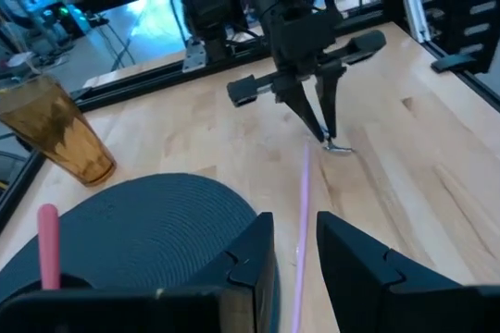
To center on the thin pink plastic straw located at (304, 208), the arm must translate right.
Counting only the direction the gripper points, the thin pink plastic straw located at (304, 208) is ahead of the jaw tips by 216 millimeters.
From the hand's current position, the pink stick located at (46, 212) is to the left.
The pink stick located at (46, 212) lies ahead of the gripper tips, along the gripper axis, by 149 millimeters.
